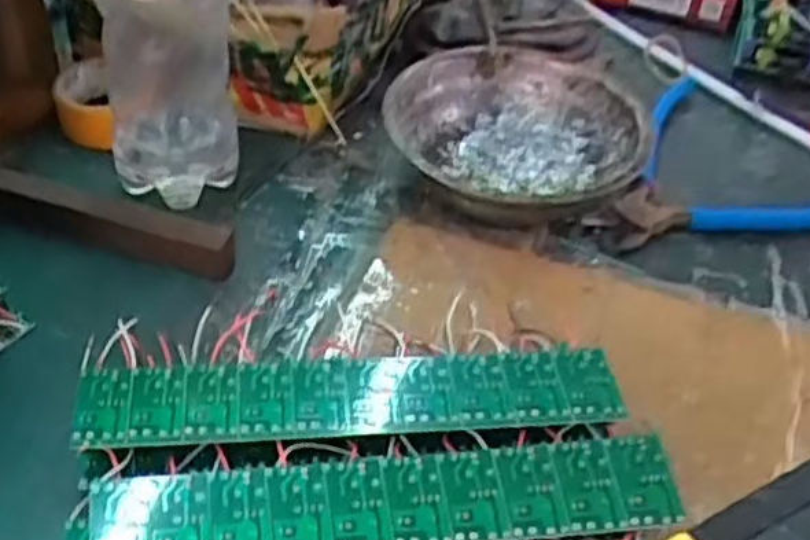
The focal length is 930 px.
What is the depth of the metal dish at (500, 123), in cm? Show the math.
Opposite edges: (381, 103), (644, 163)
Physical size ≈ 13.7 cm
Apparent size = √((644 − 381)² + (163 − 103)²) = 270 px
Depth = focal length × physical size / apparent size = 930 × 13.7 / 270 = 47.2 cm
